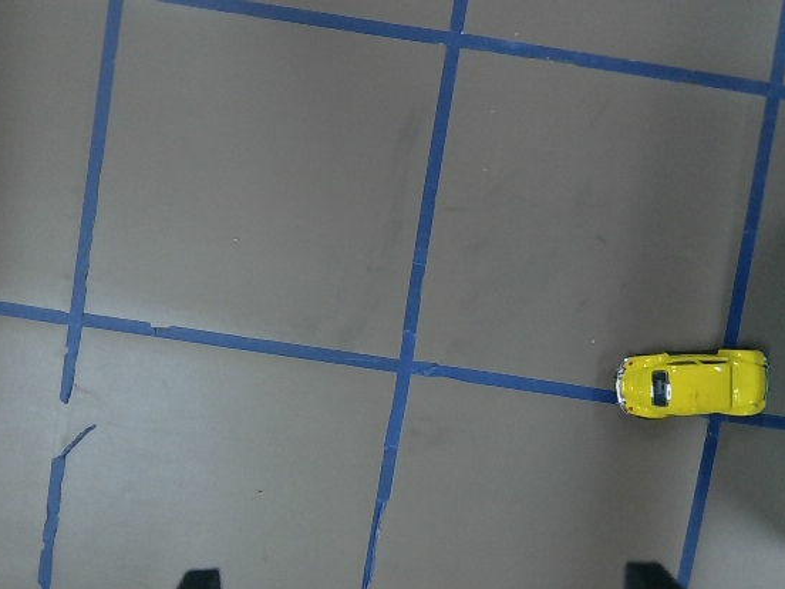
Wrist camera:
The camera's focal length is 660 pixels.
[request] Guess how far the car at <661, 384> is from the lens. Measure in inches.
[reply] Approximately 18.4 in.
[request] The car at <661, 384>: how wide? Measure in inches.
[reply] About 1.7 in, judging by the image.
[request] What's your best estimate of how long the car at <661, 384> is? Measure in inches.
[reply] Around 4.1 in, longest side.
